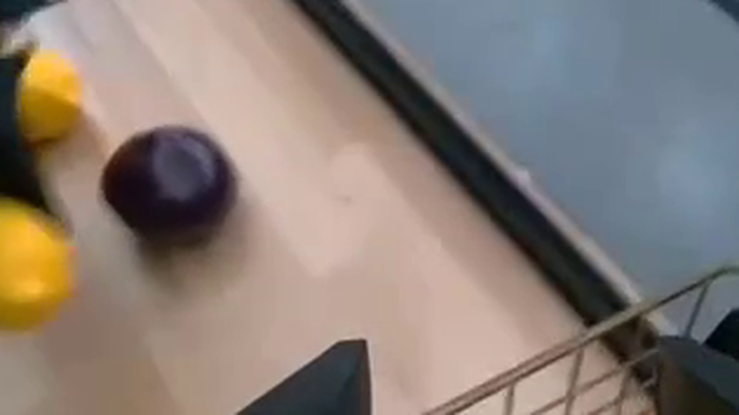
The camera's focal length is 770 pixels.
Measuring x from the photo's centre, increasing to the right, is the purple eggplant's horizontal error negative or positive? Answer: Negative
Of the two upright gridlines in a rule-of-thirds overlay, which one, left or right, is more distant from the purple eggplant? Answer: Right
